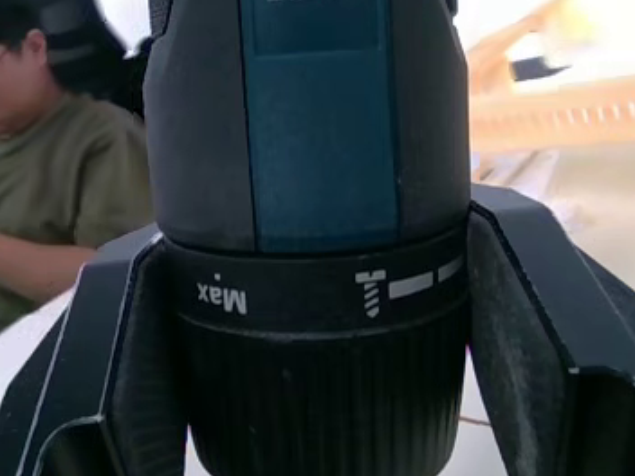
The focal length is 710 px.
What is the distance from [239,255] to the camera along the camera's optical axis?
7.5cm

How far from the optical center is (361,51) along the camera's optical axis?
0.07m

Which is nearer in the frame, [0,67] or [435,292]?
[435,292]

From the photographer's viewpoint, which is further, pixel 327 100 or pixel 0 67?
pixel 0 67

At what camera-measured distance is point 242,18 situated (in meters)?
0.07

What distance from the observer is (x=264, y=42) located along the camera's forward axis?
0.223 feet

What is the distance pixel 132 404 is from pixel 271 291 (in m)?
0.02

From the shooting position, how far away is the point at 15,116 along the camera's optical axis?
946mm

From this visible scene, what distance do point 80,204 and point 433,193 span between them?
918mm

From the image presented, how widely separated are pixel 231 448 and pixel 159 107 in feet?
0.13

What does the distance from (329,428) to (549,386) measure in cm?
2.6

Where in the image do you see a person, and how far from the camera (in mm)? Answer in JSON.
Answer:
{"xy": [17, 168], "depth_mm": 952}

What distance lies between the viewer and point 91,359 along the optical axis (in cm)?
6.5

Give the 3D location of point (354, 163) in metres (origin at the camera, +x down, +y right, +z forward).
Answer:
(-0.008, 0.004, 0.071)

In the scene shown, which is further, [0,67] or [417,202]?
[0,67]

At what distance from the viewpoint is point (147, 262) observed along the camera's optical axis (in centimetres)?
7.8

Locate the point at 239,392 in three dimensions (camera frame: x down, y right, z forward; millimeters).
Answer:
(17, -9, 79)

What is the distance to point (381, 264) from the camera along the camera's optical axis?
7.4cm
